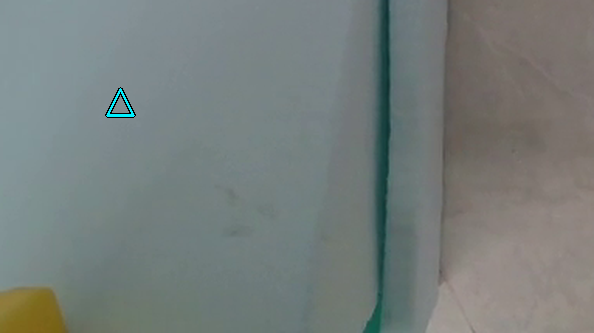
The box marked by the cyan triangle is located 5.6 cm from the end effector's fingertips.
